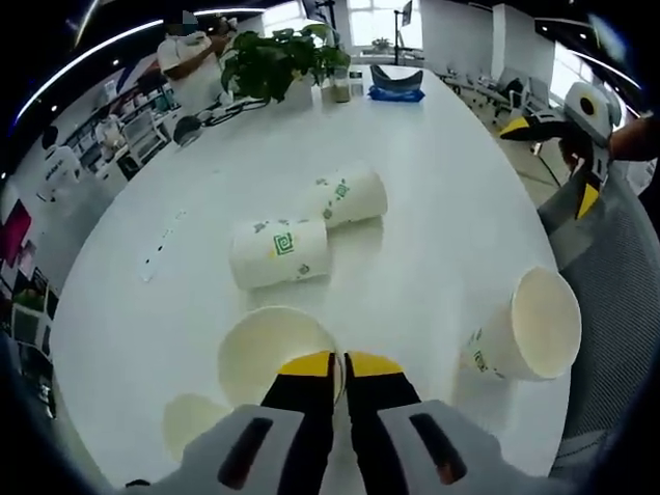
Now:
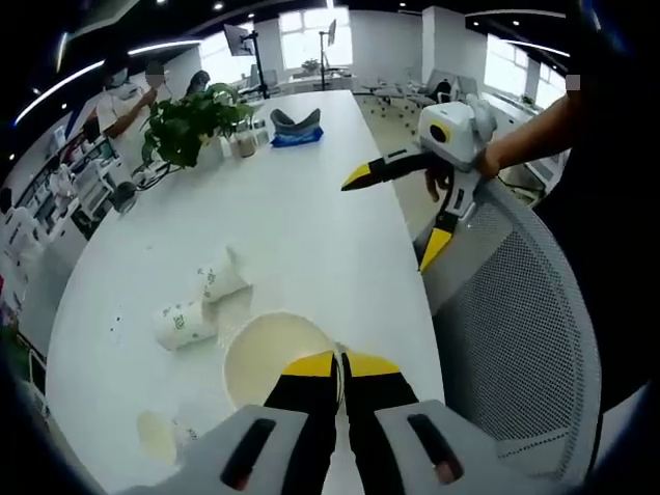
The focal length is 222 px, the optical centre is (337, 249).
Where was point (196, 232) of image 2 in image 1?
[289, 159]
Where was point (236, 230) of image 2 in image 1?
[346, 161]
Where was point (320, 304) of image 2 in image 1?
[467, 252]
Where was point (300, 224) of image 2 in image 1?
[427, 167]
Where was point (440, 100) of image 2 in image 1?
[511, 97]
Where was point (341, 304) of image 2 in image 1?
[489, 256]
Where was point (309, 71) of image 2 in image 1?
[379, 49]
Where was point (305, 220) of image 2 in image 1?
[431, 165]
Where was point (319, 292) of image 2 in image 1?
[463, 238]
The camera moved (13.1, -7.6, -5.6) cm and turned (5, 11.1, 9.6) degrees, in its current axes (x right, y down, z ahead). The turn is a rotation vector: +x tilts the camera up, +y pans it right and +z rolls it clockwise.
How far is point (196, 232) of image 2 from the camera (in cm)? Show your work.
In image 1: (289, 159)
Lens distortion: too large to triangulate
Depth ≈ 42.9 cm
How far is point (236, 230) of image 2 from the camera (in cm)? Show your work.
In image 1: (346, 161)
Lens distortion: too large to triangulate
Depth ≈ 42.1 cm
